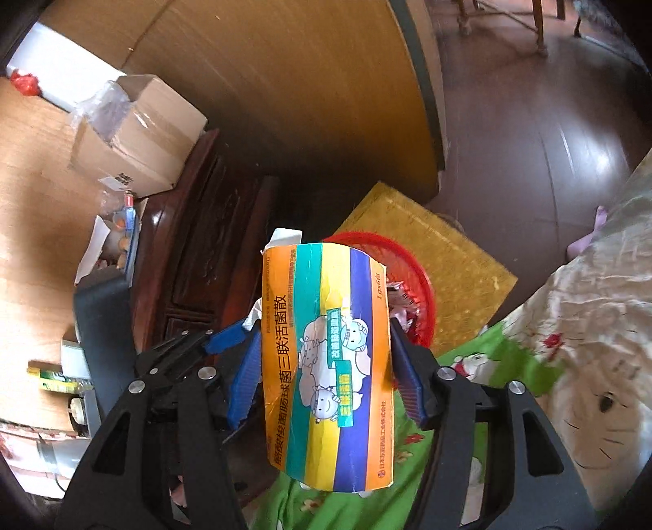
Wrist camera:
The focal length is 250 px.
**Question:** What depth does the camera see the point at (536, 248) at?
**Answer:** 45.7 centimeters

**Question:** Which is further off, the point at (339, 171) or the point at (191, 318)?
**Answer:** the point at (339, 171)

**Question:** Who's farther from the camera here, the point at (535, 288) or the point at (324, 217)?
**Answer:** the point at (324, 217)

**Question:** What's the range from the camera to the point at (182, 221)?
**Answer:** 41.3 centimeters

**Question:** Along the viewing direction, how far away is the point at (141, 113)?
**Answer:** 30.9 centimeters

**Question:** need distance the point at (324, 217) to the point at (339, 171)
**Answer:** 16.4 centimeters

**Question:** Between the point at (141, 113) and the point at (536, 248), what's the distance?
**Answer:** 90.5 centimeters

